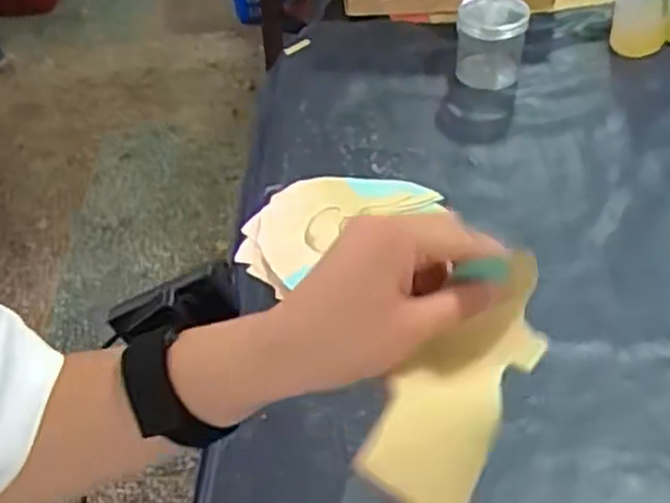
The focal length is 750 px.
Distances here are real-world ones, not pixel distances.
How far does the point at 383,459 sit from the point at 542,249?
470 mm

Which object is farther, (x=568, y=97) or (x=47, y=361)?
(x=568, y=97)

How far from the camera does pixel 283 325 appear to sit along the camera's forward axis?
35.5 cm

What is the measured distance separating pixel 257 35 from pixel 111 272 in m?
0.961

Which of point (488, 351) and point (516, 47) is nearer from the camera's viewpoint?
point (488, 351)

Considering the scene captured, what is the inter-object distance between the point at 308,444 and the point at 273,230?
233mm

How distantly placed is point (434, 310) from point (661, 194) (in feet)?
1.801

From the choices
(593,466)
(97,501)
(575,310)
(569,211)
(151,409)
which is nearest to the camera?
(151,409)

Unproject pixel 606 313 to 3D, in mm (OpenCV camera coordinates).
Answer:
(249, 57, 704)

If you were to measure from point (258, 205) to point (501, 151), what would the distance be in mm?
287

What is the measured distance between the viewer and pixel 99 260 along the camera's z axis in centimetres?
196.8

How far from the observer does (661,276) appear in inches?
28.57

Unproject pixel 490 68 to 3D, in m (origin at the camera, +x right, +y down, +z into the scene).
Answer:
(0.204, -0.241, 0.994)

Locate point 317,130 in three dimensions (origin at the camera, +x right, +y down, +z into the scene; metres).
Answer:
(-0.021, -0.143, 0.885)

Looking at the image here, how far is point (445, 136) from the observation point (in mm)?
889

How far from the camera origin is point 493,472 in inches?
23.21

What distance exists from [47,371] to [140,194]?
1696 mm

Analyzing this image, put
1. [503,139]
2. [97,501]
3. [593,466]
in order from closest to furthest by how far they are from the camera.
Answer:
[593,466], [503,139], [97,501]

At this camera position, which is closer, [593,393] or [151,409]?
[151,409]

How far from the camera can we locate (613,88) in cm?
98.5

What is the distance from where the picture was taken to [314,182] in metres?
0.795

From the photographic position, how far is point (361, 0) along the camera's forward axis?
3.450 feet

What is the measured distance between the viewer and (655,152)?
85.5cm
